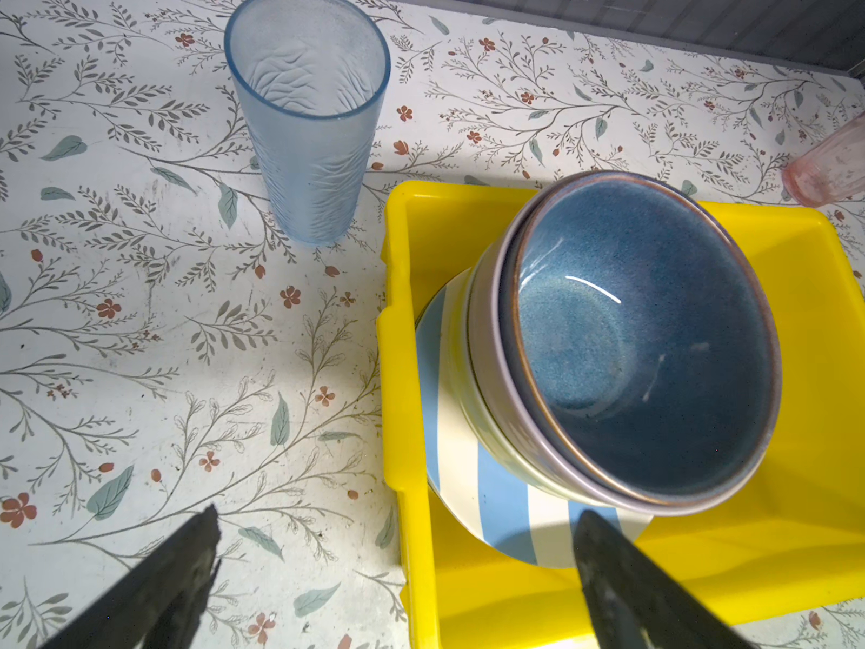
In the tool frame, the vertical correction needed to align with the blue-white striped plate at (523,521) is 121 mm down.
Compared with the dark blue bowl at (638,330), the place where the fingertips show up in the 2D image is lower.
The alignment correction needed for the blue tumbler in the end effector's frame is 49 mm to the left and 128 mm up.
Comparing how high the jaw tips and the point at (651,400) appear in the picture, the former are lower.
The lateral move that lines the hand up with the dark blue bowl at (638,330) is 151 mm to the right.
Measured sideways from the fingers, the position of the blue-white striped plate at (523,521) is 85 mm to the right.
